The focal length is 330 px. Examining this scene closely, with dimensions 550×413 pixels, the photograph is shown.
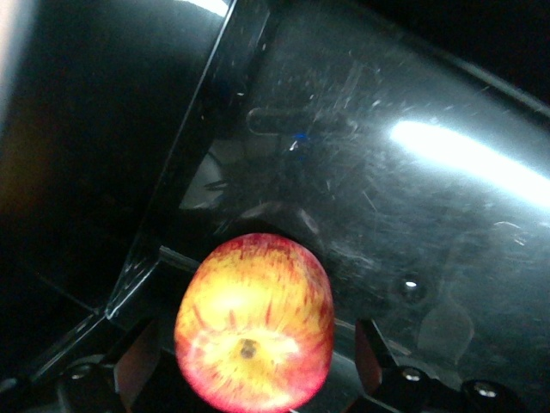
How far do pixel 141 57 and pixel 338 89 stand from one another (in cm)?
9.1

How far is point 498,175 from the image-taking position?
0.164 meters

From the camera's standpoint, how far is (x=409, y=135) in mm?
163

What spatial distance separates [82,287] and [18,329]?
3.2cm

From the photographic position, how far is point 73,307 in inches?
6.27

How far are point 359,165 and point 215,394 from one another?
122 mm

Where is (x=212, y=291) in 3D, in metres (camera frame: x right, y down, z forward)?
(-0.025, 0.031, 0.127)

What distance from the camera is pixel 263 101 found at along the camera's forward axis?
0.165 m

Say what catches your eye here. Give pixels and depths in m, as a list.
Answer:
- black box (387, 214): 0.174 m

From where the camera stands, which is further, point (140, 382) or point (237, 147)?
point (237, 147)

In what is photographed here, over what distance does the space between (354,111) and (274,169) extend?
1.92 inches

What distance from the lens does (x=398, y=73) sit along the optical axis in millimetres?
156

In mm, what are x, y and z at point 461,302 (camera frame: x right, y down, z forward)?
(102, 51, 183)

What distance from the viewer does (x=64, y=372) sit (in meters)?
0.105

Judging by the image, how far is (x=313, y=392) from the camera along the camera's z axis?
0.132 metres

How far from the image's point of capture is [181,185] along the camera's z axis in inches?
7.04

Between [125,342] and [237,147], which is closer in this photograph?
[125,342]

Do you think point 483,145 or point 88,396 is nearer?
point 88,396
